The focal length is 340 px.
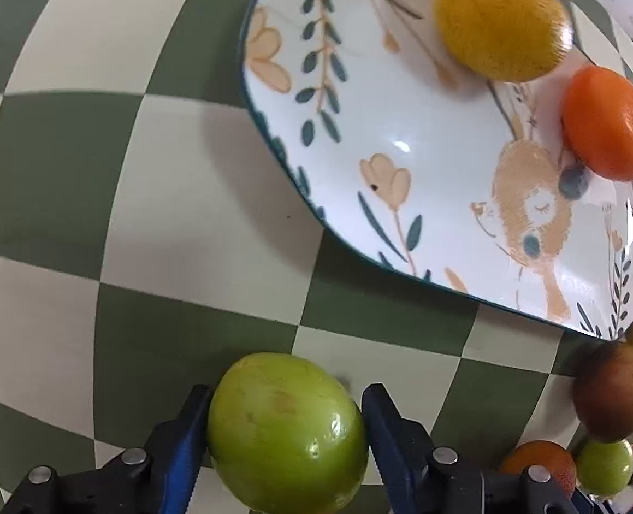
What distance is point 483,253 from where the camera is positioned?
125mm

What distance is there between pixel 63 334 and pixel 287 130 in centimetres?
11.6

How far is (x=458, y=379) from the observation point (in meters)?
0.14

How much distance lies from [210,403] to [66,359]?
0.07m

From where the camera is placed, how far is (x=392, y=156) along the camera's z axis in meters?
0.12

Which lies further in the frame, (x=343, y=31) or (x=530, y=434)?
(x=530, y=434)

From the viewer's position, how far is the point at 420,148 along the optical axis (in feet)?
0.40

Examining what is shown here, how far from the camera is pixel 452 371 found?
142 mm

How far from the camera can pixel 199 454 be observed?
8.7 cm

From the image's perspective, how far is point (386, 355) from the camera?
0.13m

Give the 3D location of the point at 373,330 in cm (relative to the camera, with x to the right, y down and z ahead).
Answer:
(2.3, 2.9, 13.2)

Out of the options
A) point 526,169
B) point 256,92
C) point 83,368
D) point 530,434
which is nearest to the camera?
point 256,92

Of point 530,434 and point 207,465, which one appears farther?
point 530,434

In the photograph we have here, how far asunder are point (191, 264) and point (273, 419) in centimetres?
6.2

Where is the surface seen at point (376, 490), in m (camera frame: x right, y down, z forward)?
(0.034, 0.118, 0.140)

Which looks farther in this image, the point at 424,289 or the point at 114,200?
the point at 424,289

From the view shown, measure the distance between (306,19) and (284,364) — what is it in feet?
0.40

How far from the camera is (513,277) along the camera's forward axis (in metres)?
0.12

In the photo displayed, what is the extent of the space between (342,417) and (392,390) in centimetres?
5.2

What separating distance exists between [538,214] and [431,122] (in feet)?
0.23

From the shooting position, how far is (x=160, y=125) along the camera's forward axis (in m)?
0.11

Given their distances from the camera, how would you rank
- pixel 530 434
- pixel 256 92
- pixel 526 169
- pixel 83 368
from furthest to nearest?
pixel 530 434 > pixel 526 169 > pixel 83 368 > pixel 256 92

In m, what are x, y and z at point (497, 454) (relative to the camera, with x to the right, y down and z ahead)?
(0.116, 0.115, 0.157)
